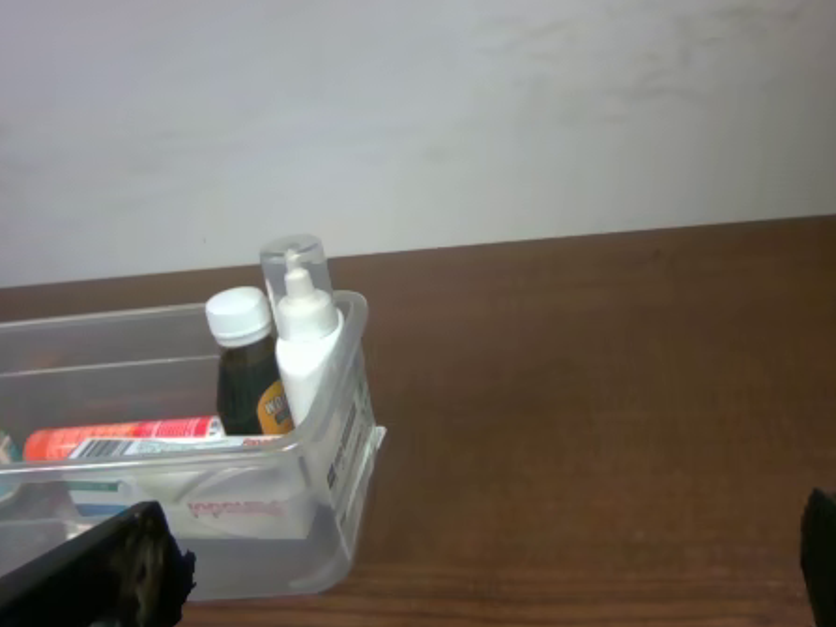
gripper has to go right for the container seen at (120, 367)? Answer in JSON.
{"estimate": false}
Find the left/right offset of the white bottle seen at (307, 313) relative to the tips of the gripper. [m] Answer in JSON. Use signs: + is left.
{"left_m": 0.077}
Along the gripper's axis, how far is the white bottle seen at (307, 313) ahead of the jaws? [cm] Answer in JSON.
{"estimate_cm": 19.9}
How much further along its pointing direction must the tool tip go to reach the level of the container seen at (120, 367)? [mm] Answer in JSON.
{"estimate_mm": 246}
